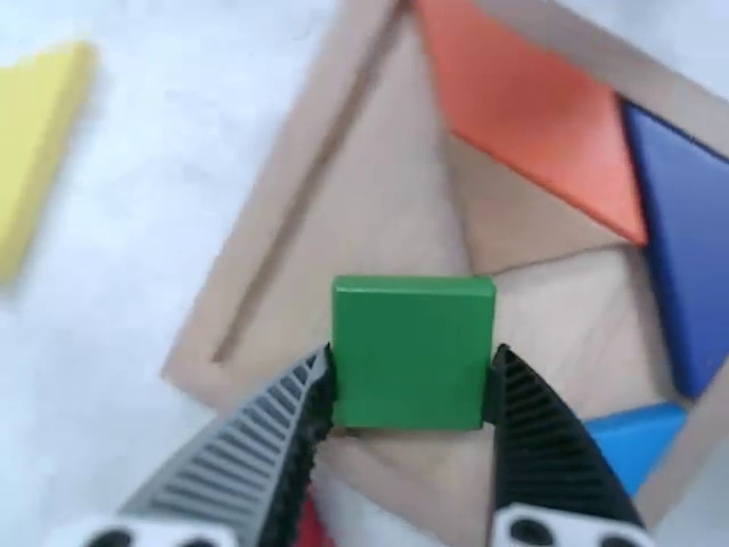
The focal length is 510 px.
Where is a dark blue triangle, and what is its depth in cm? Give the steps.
Position in the image: (684, 241)
Edges: (672, 125), (714, 373)
Size in pixels = √((714 - 672)² + (373 - 125)²) = 252 px
True size ≈ 5.7 cm
Depth = focal length · true size / size in pixels = 510 · 5.7 / 252 = 11.5 cm
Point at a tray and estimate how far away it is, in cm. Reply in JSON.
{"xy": [262, 262], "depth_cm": 12.9}
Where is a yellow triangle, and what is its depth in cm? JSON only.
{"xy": [34, 148], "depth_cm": 12.2}
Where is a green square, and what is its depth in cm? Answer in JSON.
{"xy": [415, 354], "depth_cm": 11.5}
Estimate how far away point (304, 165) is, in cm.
12.6
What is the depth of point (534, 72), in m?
0.11
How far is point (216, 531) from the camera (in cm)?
7.4
